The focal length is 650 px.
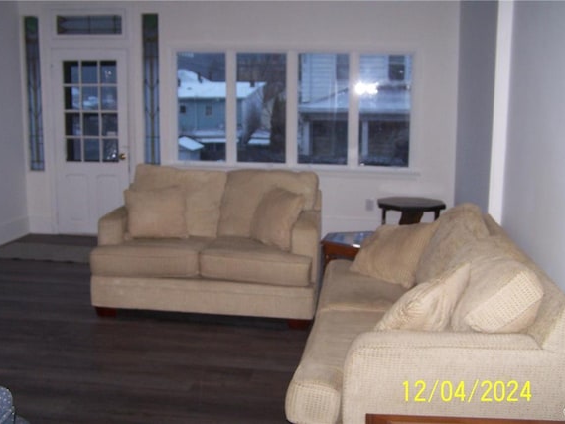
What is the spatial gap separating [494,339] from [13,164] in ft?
19.4

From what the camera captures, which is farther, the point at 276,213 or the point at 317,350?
the point at 276,213

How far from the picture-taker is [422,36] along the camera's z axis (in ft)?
21.6

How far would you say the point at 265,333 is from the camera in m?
4.22

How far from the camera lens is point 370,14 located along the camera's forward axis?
660 centimetres

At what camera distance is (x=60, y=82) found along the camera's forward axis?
6.98 metres

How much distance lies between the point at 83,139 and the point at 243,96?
70.9 inches

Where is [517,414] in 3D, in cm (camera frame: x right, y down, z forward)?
(82, 70, 226)

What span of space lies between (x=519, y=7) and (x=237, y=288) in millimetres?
2424

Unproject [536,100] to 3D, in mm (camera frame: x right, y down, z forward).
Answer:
(1283, -561, 3288)

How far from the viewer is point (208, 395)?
330cm

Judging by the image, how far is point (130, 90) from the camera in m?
6.92

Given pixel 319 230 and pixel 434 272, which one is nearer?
pixel 434 272

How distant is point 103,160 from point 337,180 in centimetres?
254

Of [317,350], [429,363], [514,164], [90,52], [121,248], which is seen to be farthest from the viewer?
[90,52]

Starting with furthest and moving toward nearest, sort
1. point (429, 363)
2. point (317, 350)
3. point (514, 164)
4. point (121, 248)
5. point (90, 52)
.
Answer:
1. point (90, 52)
2. point (121, 248)
3. point (514, 164)
4. point (317, 350)
5. point (429, 363)

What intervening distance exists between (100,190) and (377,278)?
422 centimetres

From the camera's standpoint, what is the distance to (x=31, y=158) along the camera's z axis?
716cm

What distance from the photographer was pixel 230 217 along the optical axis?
485cm

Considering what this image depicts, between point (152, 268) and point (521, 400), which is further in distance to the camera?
point (152, 268)

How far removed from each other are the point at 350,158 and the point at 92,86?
2.85m

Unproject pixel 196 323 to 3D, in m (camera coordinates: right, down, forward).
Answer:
(-0.58, 0.75, 4.40)

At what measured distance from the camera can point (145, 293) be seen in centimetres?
438
